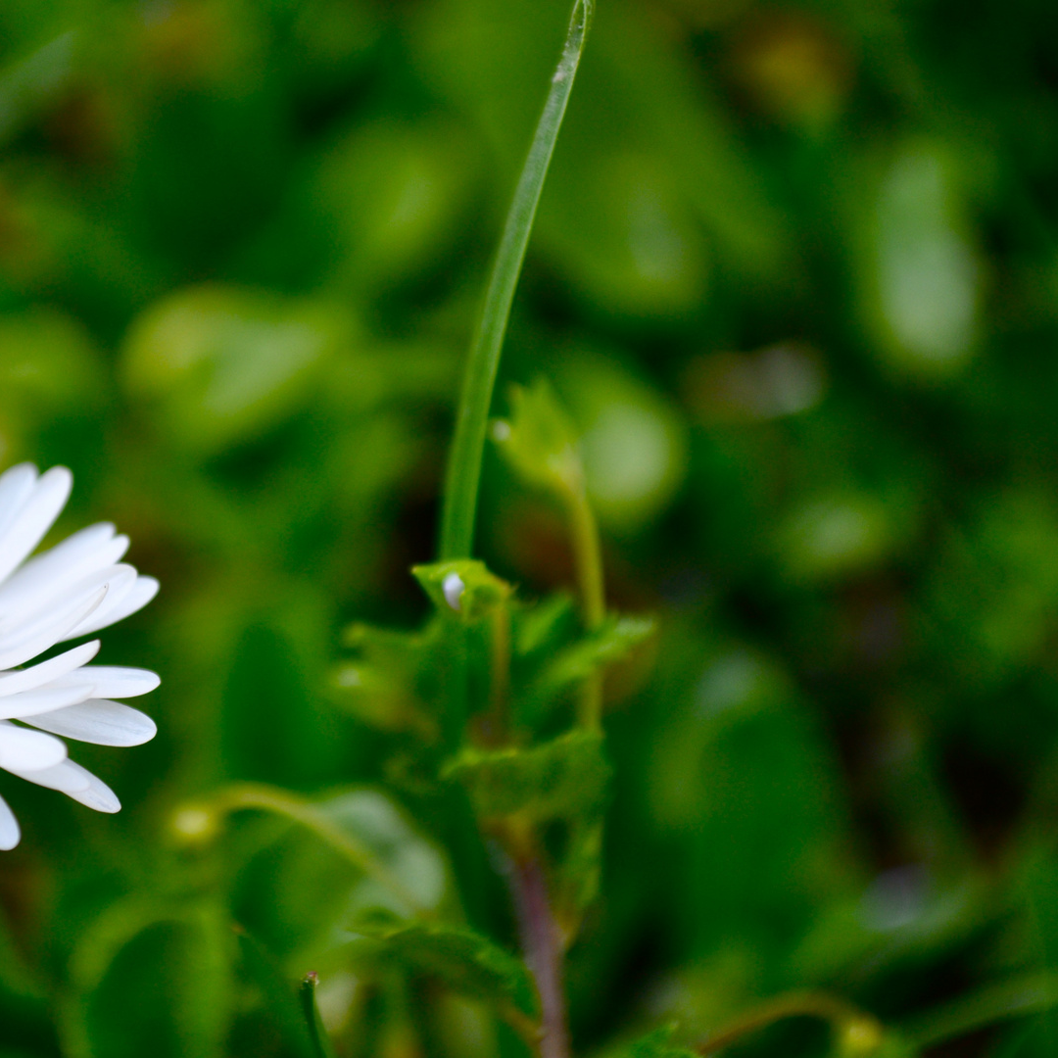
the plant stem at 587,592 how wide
0.1 cm
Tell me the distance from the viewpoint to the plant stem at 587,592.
6.8 cm
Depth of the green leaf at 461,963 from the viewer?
5.9 cm
